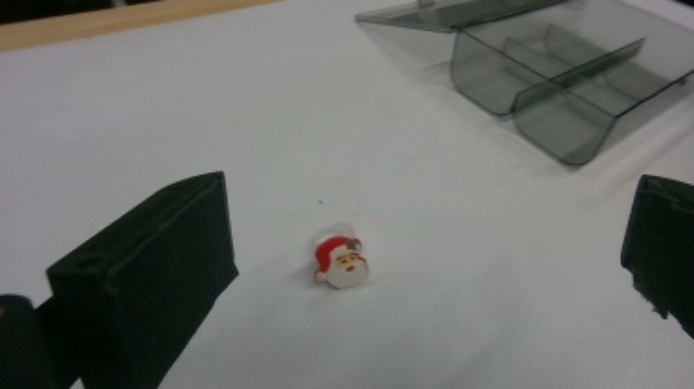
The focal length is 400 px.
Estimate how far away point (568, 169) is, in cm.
25.1
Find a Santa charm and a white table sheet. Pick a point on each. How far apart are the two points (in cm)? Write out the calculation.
Santa charm: pixel (342, 270), depth ≈ 17.2 cm
White table sheet: pixel (287, 96), depth ≈ 27.8 cm
Offset across the image ≈ 10.8 cm
Depth offset = 27.8 - 17.2 = 10.6 cm
Straight-line distance = √(offset across the image² + depth offset²) = √(10.8² + 10.6²) = 15.1 cm
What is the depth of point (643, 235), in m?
0.080
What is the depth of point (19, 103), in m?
0.245
